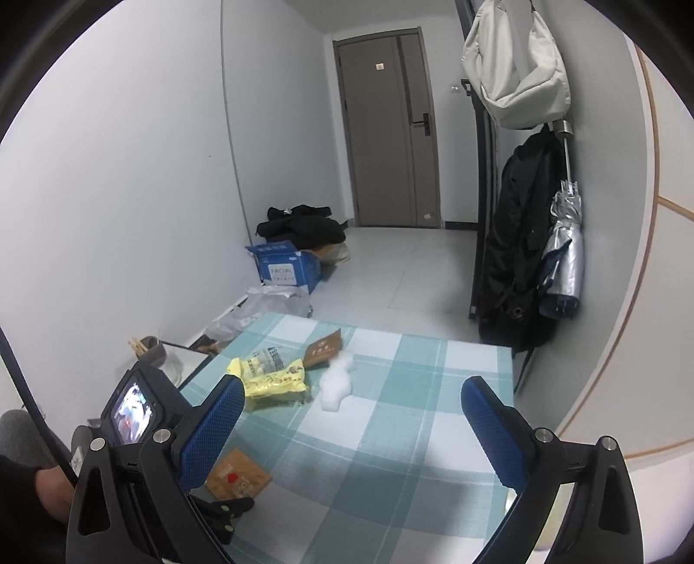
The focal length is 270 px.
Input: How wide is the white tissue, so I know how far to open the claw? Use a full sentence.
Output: The white tissue measures 3.8 cm across.
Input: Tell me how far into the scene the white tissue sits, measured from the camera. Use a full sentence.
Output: The white tissue lies at roughly 31.0 cm from the camera.
